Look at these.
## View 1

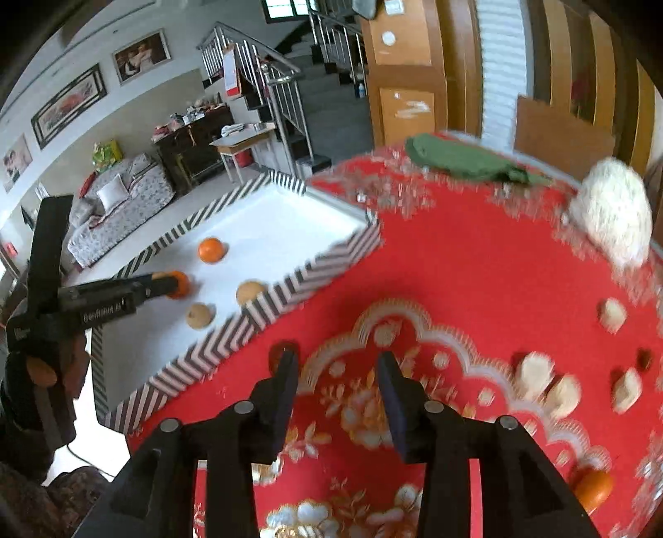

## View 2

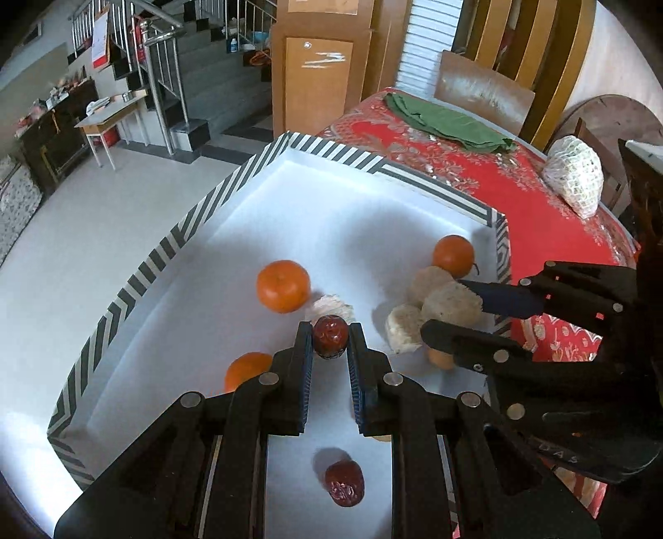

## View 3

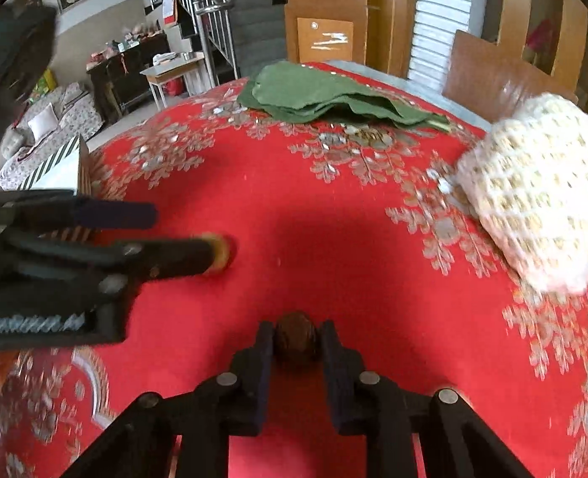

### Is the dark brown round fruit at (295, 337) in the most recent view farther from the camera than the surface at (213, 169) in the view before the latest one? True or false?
False

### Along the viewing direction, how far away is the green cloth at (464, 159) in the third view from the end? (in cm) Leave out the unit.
33.5

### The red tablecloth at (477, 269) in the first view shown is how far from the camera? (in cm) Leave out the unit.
21.8

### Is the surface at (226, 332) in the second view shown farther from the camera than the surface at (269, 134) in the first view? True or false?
False

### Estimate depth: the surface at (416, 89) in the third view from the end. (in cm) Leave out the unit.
74.4

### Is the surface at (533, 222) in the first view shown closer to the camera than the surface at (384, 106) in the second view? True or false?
True

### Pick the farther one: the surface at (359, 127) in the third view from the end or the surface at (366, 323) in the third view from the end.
surface at (359, 127) in the third view from the end

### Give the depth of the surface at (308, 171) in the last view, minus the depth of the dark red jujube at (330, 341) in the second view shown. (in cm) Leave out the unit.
9.6

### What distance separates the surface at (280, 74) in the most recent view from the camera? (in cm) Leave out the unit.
31.3

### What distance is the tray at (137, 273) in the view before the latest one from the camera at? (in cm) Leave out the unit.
12.2

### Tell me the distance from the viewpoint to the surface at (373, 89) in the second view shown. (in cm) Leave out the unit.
83.5

